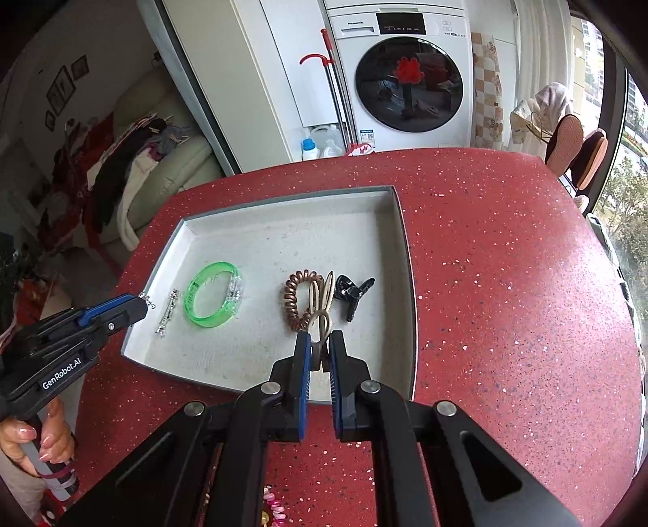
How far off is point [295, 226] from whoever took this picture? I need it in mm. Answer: Approximately 289mm.
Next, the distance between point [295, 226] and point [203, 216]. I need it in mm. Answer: Around 134mm.
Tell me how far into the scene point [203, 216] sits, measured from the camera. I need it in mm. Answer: 311mm or so.
